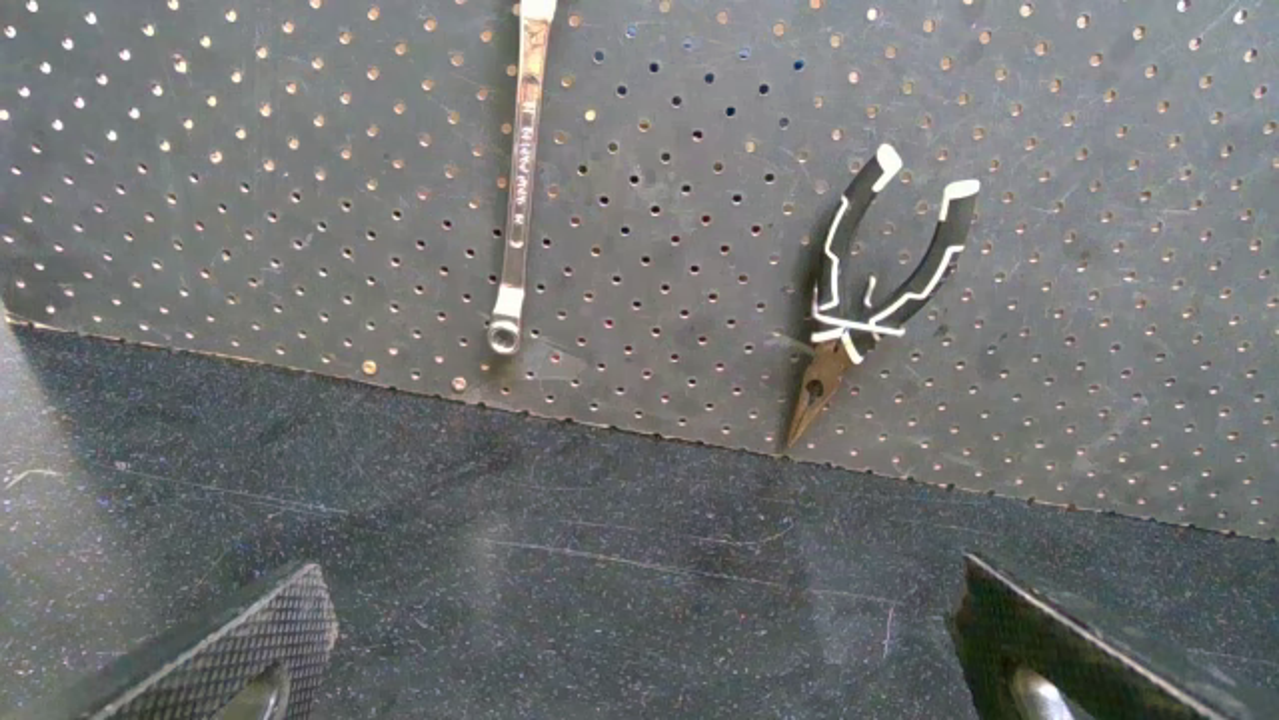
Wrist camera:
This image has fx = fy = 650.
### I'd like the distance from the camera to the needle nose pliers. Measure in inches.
12.0 inches

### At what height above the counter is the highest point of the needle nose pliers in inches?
6.8 inches

